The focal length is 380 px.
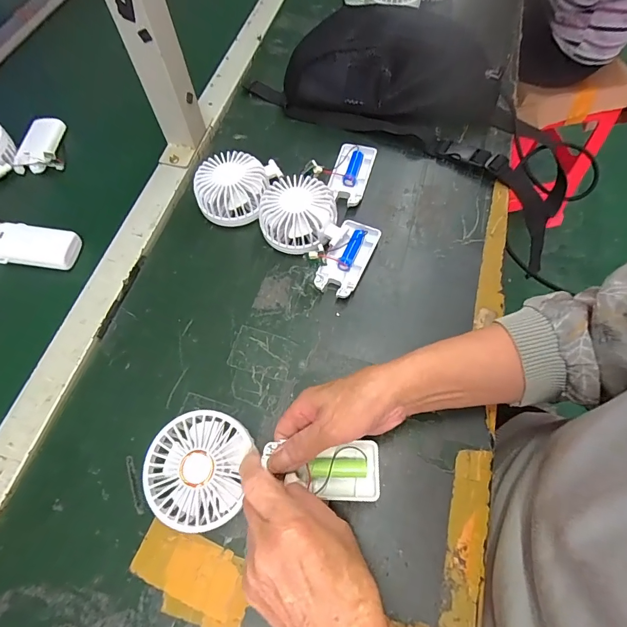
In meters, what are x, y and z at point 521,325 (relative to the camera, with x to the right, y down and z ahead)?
(0.175, 0.010, 0.319)

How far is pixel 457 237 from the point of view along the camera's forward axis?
433 millimetres

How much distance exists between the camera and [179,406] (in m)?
0.37

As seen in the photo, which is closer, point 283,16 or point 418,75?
point 418,75

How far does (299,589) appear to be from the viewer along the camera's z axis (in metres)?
0.22

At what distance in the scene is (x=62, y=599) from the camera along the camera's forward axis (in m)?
0.30

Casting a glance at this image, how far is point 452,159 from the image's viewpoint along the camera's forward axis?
1.559 ft

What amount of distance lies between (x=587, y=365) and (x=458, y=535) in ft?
0.55

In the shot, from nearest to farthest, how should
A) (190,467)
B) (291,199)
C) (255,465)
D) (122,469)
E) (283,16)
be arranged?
(255,465) < (190,467) < (122,469) < (291,199) < (283,16)

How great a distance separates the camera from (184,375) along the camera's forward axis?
0.38 m

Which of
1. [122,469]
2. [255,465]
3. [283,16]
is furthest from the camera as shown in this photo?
[283,16]

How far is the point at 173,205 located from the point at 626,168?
1.62 m

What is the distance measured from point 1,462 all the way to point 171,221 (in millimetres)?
293

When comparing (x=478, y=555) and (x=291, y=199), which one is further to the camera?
(x=291, y=199)

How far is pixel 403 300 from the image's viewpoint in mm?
402

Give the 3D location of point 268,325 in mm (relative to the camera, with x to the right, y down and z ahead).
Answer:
(-48, 13, 399)

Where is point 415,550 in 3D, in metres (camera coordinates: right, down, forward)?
(0.082, 0.191, 0.306)

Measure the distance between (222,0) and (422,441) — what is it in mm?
1027

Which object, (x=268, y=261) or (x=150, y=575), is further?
(x=268, y=261)

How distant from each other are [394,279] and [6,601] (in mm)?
438

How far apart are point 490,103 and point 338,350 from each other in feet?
1.25

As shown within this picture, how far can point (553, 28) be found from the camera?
784 mm

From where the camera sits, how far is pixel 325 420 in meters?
0.29
